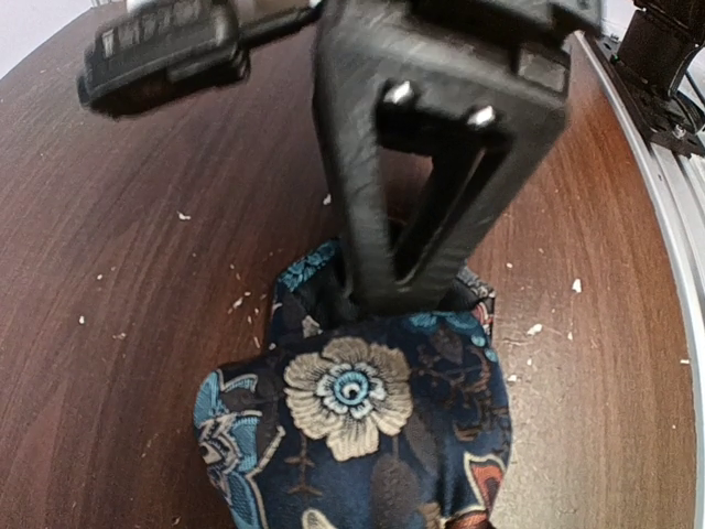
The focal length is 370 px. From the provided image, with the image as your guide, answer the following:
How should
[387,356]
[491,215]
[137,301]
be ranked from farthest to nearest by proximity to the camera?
[137,301] > [491,215] > [387,356]

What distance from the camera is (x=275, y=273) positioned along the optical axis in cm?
14.3

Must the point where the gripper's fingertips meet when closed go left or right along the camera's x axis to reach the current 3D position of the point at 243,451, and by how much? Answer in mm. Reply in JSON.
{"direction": "left", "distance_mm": 20}

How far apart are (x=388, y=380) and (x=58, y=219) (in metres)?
0.204

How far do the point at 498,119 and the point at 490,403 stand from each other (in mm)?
61

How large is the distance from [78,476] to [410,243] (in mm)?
147

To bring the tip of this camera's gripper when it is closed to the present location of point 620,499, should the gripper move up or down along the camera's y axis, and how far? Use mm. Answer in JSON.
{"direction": "down", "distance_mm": 30}

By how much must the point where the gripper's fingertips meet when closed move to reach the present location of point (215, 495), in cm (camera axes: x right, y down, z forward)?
(-4.9, 1.9, 0.8)

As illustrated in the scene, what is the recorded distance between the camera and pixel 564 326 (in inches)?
5.24

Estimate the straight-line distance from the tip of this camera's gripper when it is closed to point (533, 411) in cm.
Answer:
6.5

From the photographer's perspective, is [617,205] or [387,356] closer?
[387,356]

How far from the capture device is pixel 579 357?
12.7 centimetres

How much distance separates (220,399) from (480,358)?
0.049 meters

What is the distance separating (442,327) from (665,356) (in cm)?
13.4

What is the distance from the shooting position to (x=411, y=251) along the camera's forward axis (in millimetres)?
102

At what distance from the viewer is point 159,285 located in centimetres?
13.9

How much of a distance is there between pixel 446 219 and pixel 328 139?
37 millimetres

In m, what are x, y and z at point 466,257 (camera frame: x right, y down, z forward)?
(0.028, -0.005, 0.095)

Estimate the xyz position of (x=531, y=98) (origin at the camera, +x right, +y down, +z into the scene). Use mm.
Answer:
(39, -41, 73)

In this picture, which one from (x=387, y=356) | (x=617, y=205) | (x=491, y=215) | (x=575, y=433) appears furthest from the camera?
(x=617, y=205)

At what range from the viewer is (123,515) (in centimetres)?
9.3

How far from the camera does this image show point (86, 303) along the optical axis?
0.439 feet

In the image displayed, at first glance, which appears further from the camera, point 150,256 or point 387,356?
point 150,256

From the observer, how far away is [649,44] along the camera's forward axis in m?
0.200

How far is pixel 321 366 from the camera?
65 mm

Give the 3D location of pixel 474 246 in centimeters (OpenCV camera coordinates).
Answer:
(2.9, -0.8, 9.3)

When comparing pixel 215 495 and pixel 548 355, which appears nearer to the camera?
pixel 215 495
